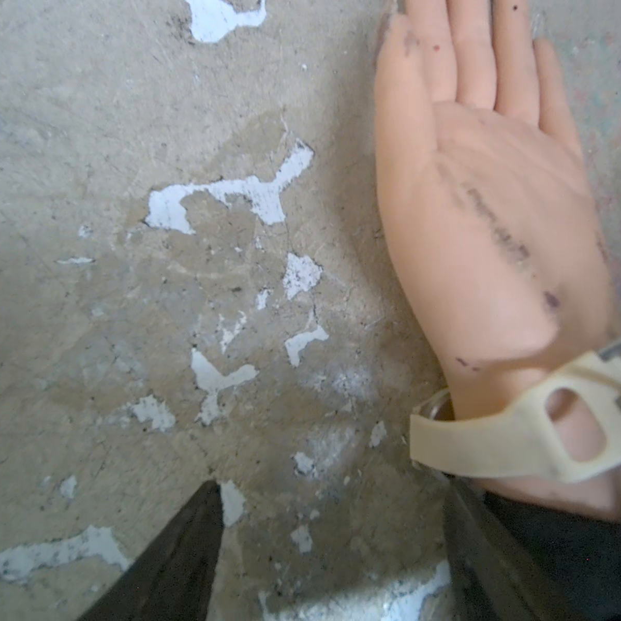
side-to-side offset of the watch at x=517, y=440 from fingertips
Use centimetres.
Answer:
right: 4.1 cm
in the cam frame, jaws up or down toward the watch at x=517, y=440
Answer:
up
